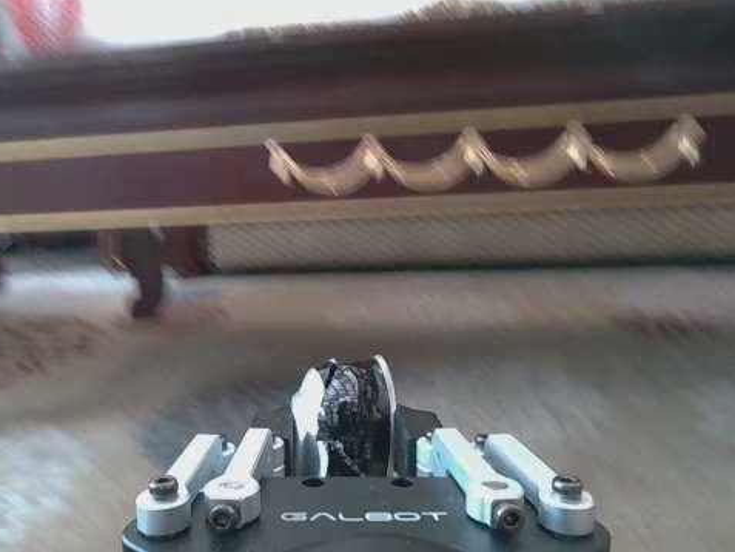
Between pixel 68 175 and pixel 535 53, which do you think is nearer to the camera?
pixel 535 53

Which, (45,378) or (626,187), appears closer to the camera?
(626,187)

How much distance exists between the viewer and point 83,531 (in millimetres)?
603

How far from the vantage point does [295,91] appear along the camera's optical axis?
0.666 m

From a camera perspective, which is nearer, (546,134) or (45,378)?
(546,134)

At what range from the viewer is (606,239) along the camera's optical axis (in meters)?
1.829

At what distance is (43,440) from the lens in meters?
0.817

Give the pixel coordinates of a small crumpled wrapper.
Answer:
[349, 418]

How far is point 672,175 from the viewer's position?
2.187ft

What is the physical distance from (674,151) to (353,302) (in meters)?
1.007

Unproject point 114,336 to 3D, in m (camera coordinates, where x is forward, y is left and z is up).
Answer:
(1.328, 0.576, -0.139)

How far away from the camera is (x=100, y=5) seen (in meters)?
2.736

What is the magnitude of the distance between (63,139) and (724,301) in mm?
1426

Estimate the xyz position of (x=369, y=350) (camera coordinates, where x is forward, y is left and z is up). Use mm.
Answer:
(1183, -1, -146)

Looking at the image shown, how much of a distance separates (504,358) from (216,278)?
3.860ft

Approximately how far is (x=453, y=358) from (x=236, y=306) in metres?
0.695

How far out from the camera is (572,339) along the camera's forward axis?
1.210m

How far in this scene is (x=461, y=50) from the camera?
2.083 feet
